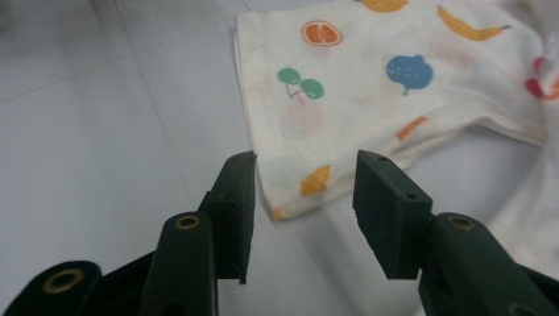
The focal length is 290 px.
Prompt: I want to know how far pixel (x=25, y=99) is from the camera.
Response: 188 mm

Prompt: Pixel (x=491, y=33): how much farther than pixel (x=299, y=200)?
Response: 50 mm

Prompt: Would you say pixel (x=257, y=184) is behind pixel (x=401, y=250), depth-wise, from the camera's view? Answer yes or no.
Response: yes

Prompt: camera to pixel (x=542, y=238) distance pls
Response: 128 mm

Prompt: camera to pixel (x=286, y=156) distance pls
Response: 156 mm

